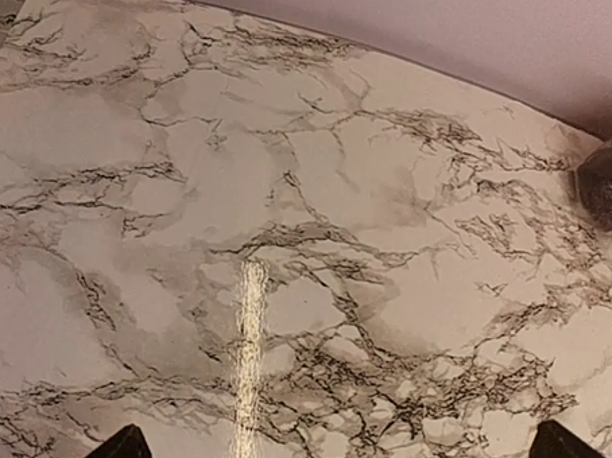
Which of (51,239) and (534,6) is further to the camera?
(534,6)

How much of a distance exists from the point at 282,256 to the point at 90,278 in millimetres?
130

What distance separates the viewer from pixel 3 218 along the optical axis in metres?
0.26

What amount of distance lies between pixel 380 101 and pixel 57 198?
0.894ft

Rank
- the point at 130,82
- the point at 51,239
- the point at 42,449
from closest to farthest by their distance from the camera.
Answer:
1. the point at 42,449
2. the point at 51,239
3. the point at 130,82

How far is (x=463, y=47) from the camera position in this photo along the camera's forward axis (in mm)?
409

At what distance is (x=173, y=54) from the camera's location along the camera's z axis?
332 mm

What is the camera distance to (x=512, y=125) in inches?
17.13

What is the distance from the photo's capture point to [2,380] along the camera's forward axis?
0.758ft

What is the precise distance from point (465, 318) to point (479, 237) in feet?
0.24

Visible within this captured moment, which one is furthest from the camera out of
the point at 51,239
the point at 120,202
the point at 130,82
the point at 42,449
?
the point at 130,82

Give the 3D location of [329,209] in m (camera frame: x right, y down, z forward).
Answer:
(0.017, -0.014, 0.337)

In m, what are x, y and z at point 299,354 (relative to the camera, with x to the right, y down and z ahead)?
(-0.005, 0.084, 0.298)

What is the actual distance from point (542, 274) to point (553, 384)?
0.347 feet

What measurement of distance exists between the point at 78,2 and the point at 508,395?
490 millimetres

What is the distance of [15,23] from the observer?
294 mm

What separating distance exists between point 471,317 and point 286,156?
195mm

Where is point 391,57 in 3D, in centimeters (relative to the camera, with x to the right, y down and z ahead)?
(8.0, -16.3, 40.4)

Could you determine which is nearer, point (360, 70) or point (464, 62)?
point (360, 70)

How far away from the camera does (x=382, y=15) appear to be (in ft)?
1.25

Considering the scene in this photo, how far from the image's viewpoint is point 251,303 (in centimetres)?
29.8

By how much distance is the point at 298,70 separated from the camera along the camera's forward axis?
0.36 meters

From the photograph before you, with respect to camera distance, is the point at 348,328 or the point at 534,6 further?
the point at 534,6
